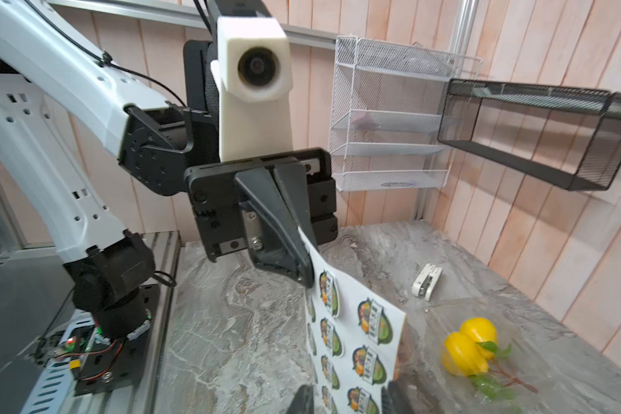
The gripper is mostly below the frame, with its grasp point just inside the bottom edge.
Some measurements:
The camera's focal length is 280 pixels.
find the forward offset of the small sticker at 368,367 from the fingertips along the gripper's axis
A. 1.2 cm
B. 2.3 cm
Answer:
B. 2.3 cm
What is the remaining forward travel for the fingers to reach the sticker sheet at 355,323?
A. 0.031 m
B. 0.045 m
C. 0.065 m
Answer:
A. 0.031 m
